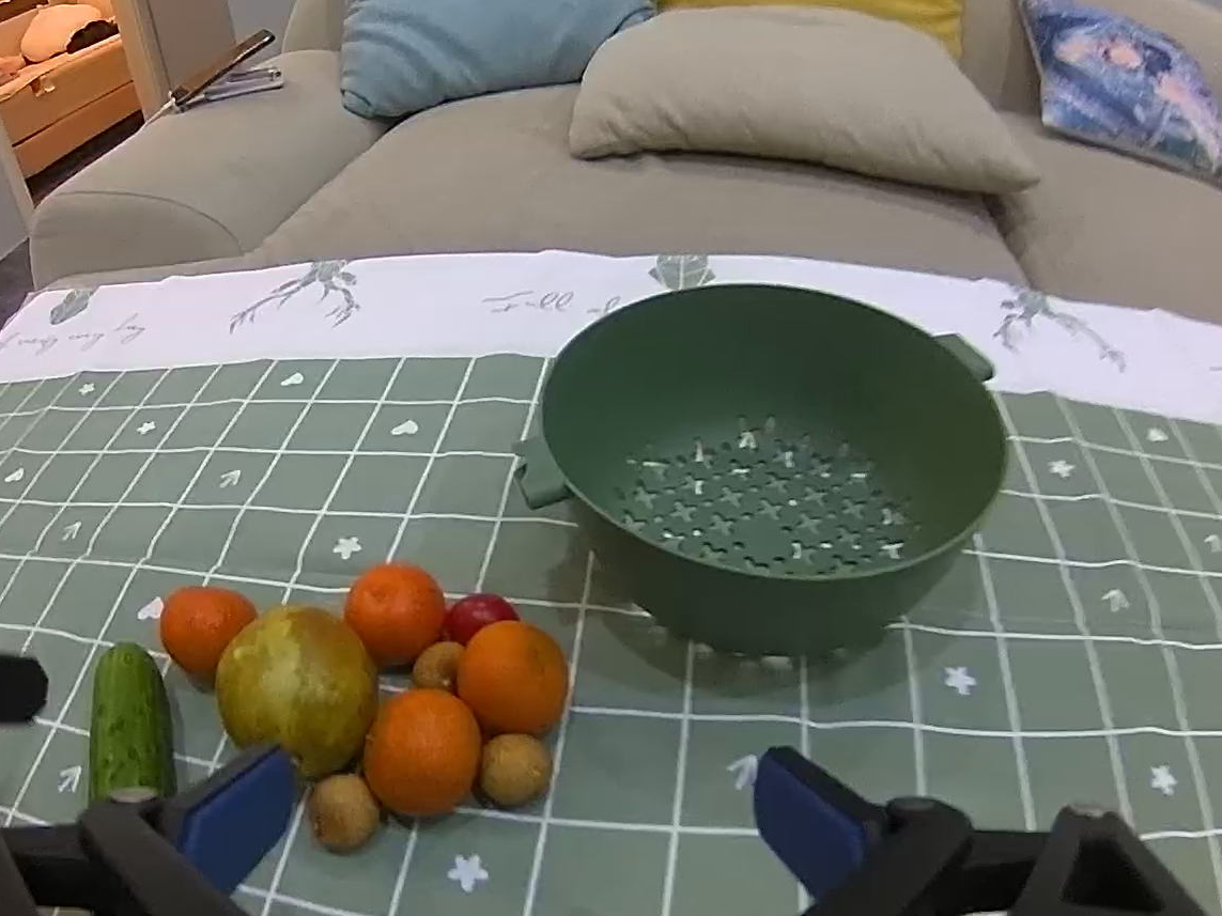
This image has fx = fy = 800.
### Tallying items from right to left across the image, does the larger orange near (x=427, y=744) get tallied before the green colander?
no

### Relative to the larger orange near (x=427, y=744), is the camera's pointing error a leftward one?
no

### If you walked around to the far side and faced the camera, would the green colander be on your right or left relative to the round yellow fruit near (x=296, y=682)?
left

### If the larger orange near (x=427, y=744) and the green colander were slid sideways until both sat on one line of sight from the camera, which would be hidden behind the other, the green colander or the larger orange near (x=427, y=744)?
the green colander

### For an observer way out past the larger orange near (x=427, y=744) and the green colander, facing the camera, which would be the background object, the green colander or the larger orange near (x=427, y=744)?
the larger orange

